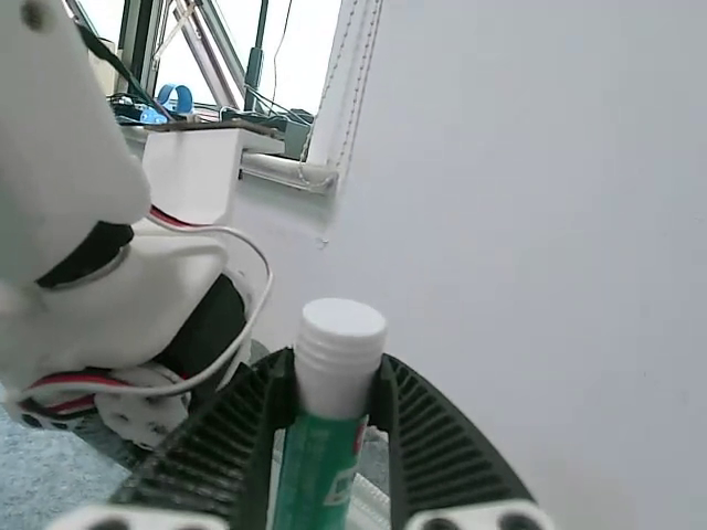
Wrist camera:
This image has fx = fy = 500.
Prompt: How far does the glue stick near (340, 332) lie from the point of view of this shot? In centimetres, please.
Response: 11.6 cm

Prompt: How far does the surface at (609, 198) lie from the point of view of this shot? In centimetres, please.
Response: 40.7 cm

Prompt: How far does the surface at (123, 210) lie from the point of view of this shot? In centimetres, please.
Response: 11.9 cm

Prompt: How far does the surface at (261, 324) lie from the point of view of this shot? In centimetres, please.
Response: 70.4 cm

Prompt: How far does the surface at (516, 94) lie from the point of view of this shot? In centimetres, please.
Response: 46.3 cm

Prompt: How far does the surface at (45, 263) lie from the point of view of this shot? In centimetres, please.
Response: 11.0 cm

